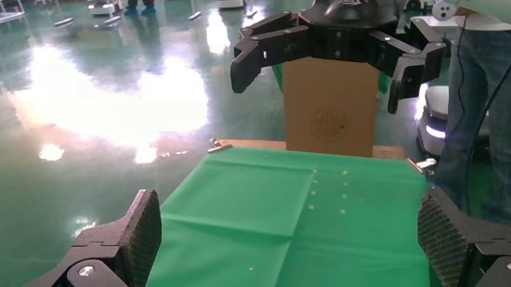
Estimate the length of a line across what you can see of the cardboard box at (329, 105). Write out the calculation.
Physical span ≈ 36.6 cm
Edge pixels: (284, 102), (376, 110)
Span in the image = √((376 - 284)² + (110 - 102)²) = 92 px
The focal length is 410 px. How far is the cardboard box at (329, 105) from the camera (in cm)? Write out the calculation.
Depth = focal length · physical span / span in the image = 410 · 36.6 / 92 = 163.1 cm
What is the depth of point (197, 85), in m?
3.440
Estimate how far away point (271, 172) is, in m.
1.020
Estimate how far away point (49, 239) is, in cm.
190.5
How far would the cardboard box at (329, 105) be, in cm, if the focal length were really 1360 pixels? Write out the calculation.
Depth = focal length · physical span / span in the image = 1360 · 36.6 / 92 = 541.0 cm
